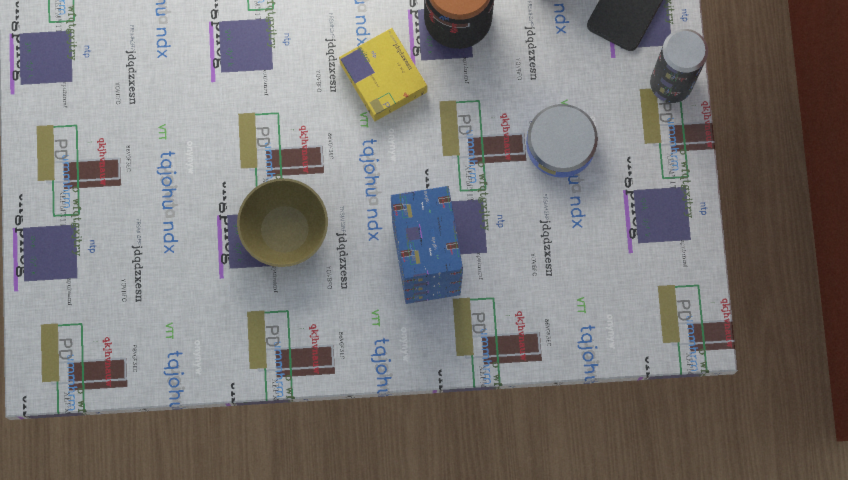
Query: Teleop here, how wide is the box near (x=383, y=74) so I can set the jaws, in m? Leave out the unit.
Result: 0.08
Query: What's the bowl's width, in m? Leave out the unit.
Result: 0.11
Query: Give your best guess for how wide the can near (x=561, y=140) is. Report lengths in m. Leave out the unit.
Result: 0.08
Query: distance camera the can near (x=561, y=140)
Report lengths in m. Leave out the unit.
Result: 2.29
